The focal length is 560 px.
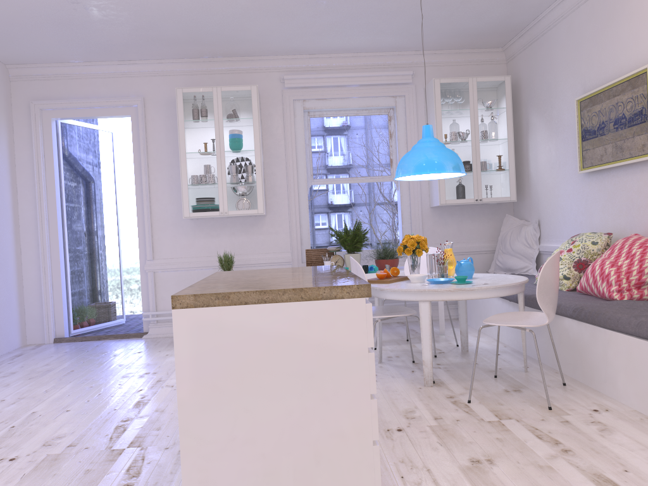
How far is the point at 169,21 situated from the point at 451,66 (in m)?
3.04

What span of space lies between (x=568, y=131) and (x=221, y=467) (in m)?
4.35

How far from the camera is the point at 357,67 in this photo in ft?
20.0

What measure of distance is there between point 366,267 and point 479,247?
171 centimetres

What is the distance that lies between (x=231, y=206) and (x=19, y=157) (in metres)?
2.35

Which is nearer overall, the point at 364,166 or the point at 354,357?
the point at 354,357

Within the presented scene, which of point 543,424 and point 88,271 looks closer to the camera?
point 543,424

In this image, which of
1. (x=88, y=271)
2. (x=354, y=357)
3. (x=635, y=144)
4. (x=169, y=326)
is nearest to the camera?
(x=354, y=357)

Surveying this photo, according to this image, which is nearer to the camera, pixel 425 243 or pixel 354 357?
pixel 354 357

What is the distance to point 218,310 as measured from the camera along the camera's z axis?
183 cm

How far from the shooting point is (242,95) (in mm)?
5654

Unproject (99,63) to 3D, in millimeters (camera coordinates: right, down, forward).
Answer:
(-2358, -1880, 5881)

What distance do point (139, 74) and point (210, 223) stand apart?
174cm

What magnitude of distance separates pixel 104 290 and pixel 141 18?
3.32 meters

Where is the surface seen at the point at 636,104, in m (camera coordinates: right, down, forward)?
(2.16, -0.96, 3.88)

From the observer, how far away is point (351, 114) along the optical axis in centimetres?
626

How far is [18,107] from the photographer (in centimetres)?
590

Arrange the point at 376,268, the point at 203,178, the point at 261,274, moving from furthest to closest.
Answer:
the point at 203,178 > the point at 376,268 > the point at 261,274

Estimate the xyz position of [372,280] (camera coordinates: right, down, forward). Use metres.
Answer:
(0.35, 0.27, 4.09)

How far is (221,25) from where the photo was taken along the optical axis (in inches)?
199

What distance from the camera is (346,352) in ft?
6.09

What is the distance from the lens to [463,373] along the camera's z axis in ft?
12.7

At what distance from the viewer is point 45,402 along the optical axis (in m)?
3.69
